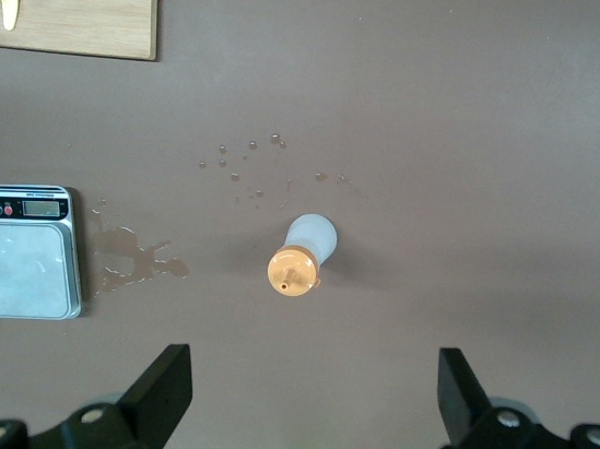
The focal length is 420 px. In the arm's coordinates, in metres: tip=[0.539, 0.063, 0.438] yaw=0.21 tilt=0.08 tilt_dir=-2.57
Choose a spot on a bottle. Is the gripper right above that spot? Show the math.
Bottle: pixel (295, 263)
Spot straight below the gripper: (357, 200)
Offset right in the picture: about -0.061 m
Offset up in the picture: about -0.045 m
Picture right, in the arm's axes = (cos(yaw), sin(yaw)) = (cos(0.21), sin(0.21)) = (0.978, 0.208)
Picture up, in the arm's axes = (-sin(yaw), cos(yaw)) = (-0.208, 0.978)
Move = offset right * picture right + offset up * picture up = -0.061 * (0.978, 0.208) + (-0.045) * (-0.208, 0.978) = (-0.050, -0.057) m
Goal = tip + move = (0.539, 0.063) + (-0.050, -0.057) = (0.489, 0.006) m
Distance to move = sqrt((-0.050)^2 + (-0.057)^2) = 0.076 m
Lined up (within 0.02 m)? 0.076 >= 0.02, so no
